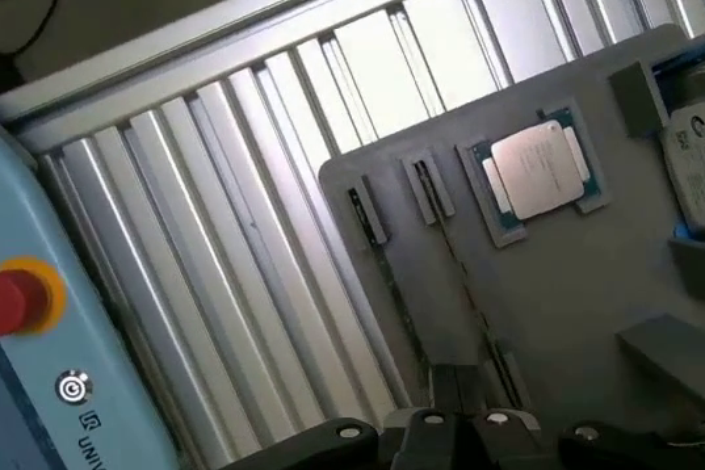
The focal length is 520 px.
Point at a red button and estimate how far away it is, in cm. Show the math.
Pixel: (22, 299)
Opposite edges: (22, 271), (22, 330)
Apparent size = 330 - 271 = 59 px
Real size ≈ 2.6 cm
Distance from the camera = focal length × real size / apparent size = 520 × 2.6 / 59 = 22.9 cm
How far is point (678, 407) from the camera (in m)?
0.281
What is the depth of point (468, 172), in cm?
26.2
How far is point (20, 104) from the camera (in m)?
0.277
